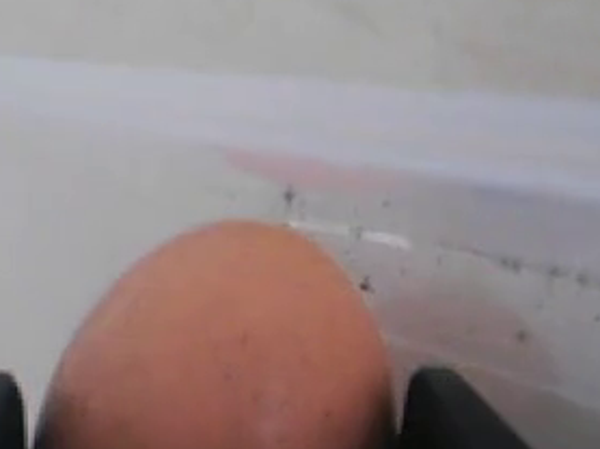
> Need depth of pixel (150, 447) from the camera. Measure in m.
The camera is 0.105 m from pixel (150, 447).
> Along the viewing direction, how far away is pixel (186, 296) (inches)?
Somewhere near 4.5 in.
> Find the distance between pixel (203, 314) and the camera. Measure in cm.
11.2 cm or so.
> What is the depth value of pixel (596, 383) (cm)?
About 13.2 cm from the camera.
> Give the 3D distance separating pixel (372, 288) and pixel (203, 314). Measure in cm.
4.9 cm or so.
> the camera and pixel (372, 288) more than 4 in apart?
yes
